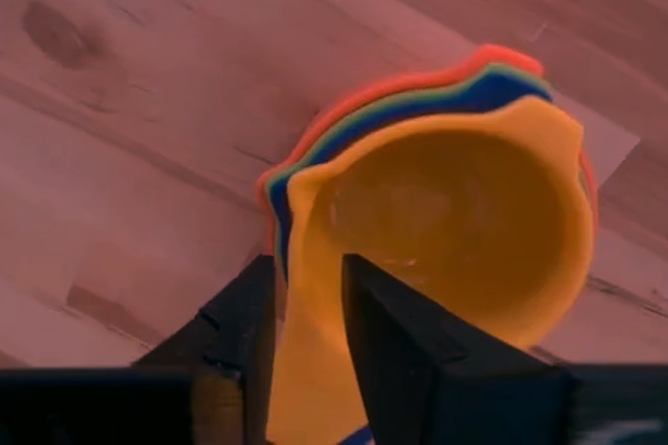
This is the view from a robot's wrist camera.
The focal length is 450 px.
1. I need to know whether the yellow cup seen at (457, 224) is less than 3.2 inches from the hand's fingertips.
yes
